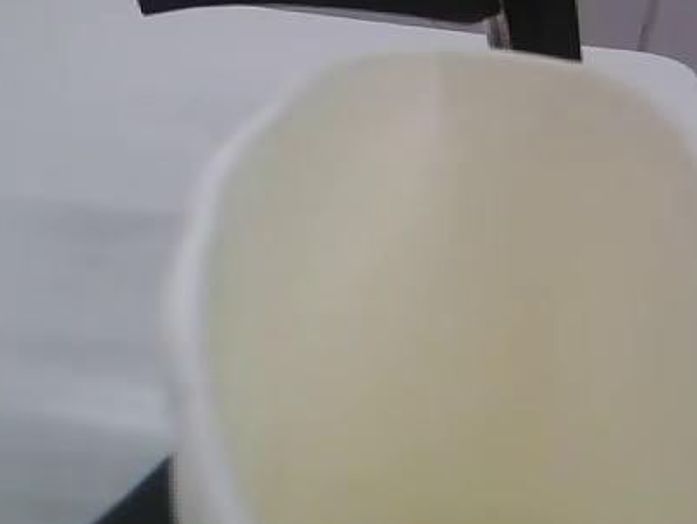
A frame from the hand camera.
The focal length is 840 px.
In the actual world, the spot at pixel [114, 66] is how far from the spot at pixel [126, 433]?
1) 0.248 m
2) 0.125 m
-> 1)
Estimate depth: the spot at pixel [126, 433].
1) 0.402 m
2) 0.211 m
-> 2)
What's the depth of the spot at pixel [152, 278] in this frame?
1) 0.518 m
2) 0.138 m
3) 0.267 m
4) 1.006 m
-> 3)
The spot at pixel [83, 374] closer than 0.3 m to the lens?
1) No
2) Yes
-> 2)
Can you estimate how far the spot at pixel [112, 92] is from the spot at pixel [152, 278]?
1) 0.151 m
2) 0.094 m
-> 1)
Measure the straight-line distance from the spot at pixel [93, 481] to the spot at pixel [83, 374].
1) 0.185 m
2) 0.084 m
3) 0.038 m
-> 3)
